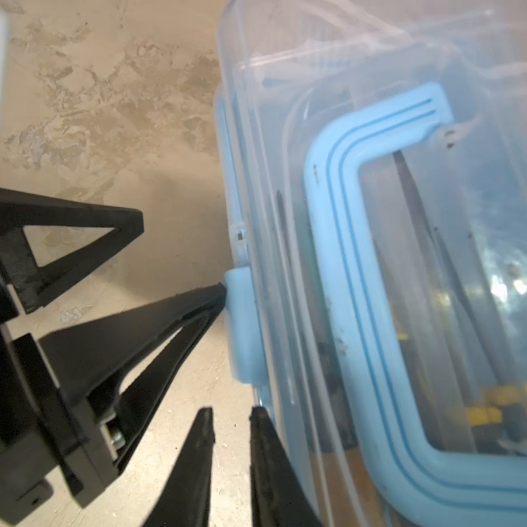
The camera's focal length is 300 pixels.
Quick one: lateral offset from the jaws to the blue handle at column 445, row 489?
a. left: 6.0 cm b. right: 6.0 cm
b
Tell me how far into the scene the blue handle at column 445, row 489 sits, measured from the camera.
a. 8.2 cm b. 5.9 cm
a
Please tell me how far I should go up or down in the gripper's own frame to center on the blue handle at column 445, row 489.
down: 0.3 cm
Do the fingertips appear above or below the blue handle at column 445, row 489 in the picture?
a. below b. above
b
